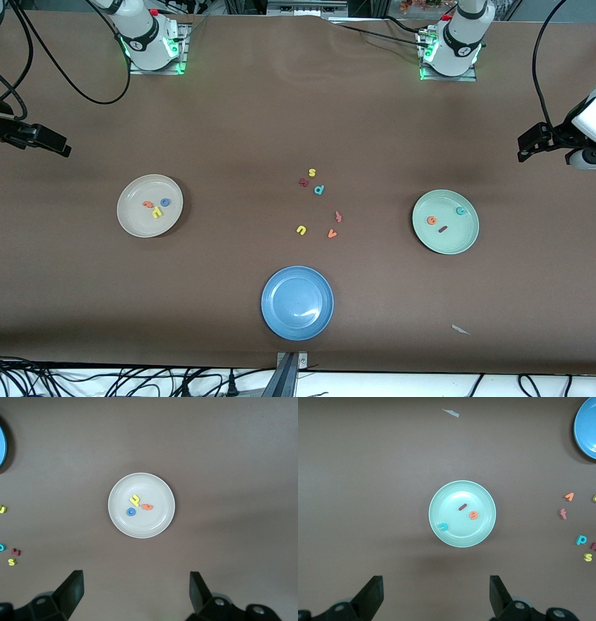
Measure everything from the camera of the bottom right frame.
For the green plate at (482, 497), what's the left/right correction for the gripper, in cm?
right: 11.0 centimetres
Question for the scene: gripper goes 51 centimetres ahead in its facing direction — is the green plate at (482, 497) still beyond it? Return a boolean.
false
